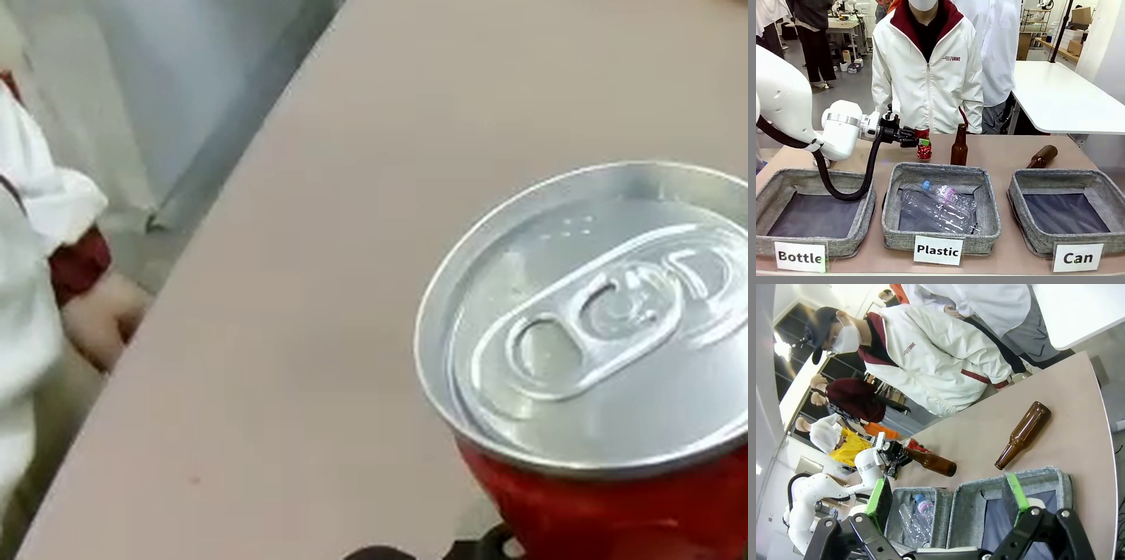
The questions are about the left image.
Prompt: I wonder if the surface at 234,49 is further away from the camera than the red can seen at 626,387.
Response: yes

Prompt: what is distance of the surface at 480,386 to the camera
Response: about 9.5cm

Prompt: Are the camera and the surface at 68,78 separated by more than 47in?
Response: yes

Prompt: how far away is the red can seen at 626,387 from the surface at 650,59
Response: about 35.8cm

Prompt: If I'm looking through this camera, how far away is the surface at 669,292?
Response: about 9.4cm

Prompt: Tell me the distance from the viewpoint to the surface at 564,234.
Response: about 10.6cm

